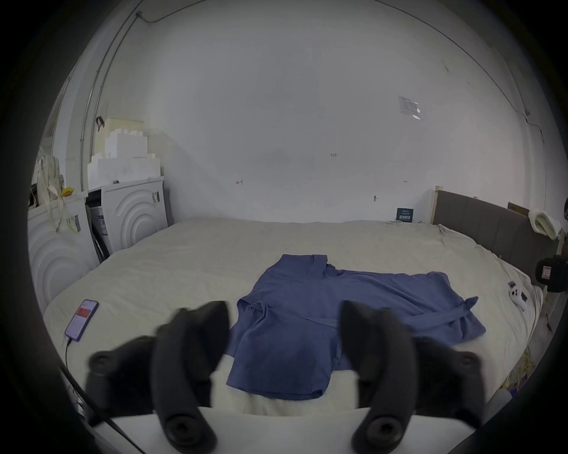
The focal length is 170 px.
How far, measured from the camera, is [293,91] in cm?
90.8

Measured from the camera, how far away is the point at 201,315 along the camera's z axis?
0.243ft

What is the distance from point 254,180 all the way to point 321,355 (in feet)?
3.508

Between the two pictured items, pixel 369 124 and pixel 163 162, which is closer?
pixel 369 124

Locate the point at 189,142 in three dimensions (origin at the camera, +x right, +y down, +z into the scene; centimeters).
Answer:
(-72.2, -64.3, 103.6)

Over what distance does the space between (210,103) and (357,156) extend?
3.748 ft

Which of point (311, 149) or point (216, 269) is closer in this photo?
point (216, 269)

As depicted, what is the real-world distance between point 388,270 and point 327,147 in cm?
86.7

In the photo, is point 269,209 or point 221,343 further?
point 269,209

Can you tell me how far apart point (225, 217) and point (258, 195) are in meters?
0.306

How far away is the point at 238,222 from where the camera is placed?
3.521 ft

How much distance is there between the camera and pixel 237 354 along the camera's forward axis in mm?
245

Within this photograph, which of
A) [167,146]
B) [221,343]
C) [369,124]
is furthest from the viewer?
[167,146]

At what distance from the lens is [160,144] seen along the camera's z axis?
1.032 meters

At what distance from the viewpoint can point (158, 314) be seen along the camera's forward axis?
30.2cm

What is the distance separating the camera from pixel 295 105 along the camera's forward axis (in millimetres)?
942

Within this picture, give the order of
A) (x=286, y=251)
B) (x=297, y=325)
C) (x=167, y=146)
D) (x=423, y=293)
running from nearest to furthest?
(x=297, y=325) < (x=423, y=293) < (x=286, y=251) < (x=167, y=146)

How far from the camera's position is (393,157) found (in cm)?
100.6

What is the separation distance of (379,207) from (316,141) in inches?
26.34

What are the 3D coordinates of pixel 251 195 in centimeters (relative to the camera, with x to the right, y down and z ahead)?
(-23.4, -22.4, 114.6)

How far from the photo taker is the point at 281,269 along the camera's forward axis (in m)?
0.522

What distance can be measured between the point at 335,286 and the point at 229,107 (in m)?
1.262

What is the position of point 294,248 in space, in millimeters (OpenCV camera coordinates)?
(41, 90, 702)
